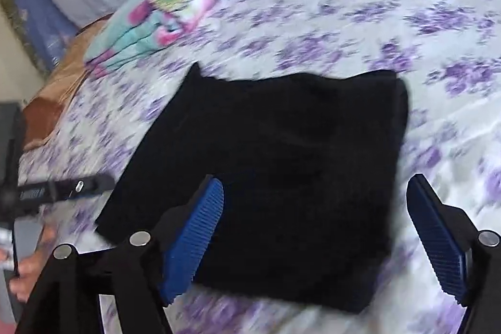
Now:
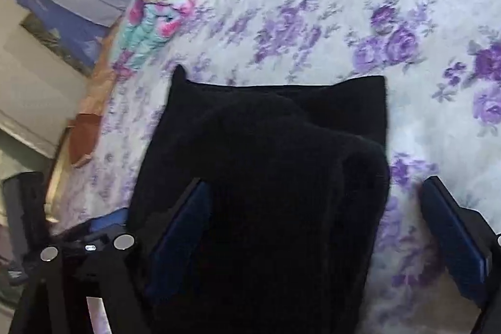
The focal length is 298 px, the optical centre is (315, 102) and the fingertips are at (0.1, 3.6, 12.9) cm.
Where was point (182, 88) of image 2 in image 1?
[197, 82]
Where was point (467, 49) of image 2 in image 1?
[441, 66]
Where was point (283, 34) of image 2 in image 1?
[306, 54]
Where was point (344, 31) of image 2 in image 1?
[361, 54]
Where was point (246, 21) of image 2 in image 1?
[265, 43]
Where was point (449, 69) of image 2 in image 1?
[431, 73]
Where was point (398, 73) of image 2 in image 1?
[401, 76]
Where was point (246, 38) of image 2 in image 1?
[266, 54]
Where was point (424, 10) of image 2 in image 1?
[415, 48]
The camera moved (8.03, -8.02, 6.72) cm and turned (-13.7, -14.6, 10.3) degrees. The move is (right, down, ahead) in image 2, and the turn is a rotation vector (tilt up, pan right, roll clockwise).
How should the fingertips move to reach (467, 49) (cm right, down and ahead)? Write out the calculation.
Match in image 1: (441, 66)
Lens distortion: large, but it mostly cancels out here
Without the rotation = (441, 66) rotated by (13.7, 14.6, -10.3) degrees = (540, -59)
Parallax in y = -59 - 49 = -108 px
Pixels from centre = -59 - 102 = -161 px
Depth = (focal length · move down - pixels from centre · move ahead) / parallax = (298 · (-8.02) - (-161) · 6.72) / (-108) = (-2389.96 - (-1081.92)) / (-108) = -1308.04 / (-108) = 12.1 cm
Right of the camera ≈ 6.9 cm
Down from the camera ≈ -2.4 cm
From the fingertips = (right, down, depth) - fingertips = (6.9, -2.4, 12.1) - (0.1, 3.6, 12.9) = (6.8, -6.0, -0.8) cm
Would closing now pinch that exact spot? no
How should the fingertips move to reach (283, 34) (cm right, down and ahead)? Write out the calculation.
Match in image 1: (306, 54)
Lens distortion: small
Without the rotation = (306, 54) rotated by (13.7, 14.6, -10.3) degrees = (369, -30)
Parallax in x = 369 - 283 = 86 px
Pixels from centre = 369 - 315 = 54 px
Depth = (focal length · move right - pixels from centre · move ahead) / parallax = (298 · 8.03 - 54 · 6.72) / 86 = (2392.94 - 362.88) / 86 = 2030.06 / 86 = 23.6 cm
Right of the camera = (x - centre x) · depth / focal length = (283 - 315) · 23.6 / 298 = -2.5 cm
Down from the camera = (y - centre y) · depth / focal length = (34 - 102) · 23.6 / 298 = -5.4 cm
From the fingertips = (right, down, depth) - fingertips = (-2.5, -5.4, 23.6) - (0.1, 3.6, 12.9) = (-2.6, -9.0, 10.7) cm
Would closing now pinch that exact spot? no
